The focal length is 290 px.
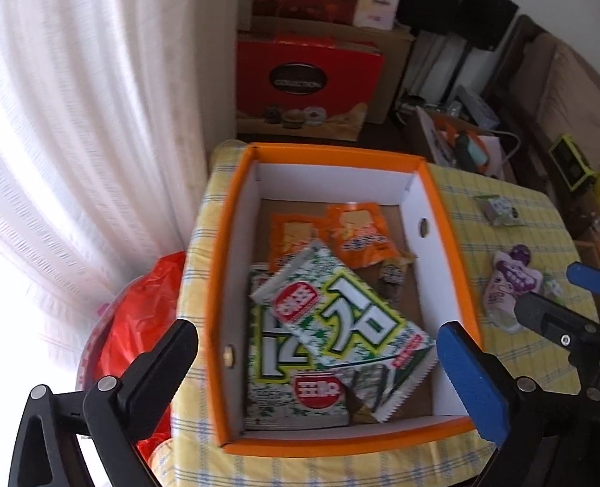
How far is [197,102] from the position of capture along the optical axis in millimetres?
257

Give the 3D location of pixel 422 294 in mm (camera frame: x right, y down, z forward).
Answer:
(116, 49, 253)

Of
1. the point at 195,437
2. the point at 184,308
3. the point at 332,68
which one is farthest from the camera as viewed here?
the point at 332,68

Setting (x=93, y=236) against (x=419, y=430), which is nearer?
(x=419, y=430)

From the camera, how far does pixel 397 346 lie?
0.649 ft

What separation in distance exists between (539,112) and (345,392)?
41.96 inches

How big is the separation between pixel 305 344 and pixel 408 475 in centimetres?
15.0

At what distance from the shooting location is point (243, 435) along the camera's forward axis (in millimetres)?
153

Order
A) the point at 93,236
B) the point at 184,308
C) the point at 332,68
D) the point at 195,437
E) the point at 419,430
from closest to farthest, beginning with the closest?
the point at 419,430
the point at 195,437
the point at 184,308
the point at 93,236
the point at 332,68

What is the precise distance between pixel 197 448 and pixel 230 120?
458mm

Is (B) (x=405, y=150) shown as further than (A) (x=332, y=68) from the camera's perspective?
Yes

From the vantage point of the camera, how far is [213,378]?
0.487 ft

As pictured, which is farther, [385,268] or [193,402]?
[385,268]

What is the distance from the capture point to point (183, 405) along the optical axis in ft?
0.634

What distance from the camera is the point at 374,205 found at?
300mm

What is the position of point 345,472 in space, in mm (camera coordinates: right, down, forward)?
(32, 182, 171)

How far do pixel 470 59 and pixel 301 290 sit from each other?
1.144 metres

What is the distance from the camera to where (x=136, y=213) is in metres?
0.314

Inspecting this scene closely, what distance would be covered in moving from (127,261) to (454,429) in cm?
46.9

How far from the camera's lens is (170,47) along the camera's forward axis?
180 millimetres

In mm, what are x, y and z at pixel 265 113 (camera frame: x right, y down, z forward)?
(-77, -279, 568)

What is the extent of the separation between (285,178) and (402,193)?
0.125 m

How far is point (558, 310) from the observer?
3.38 inches
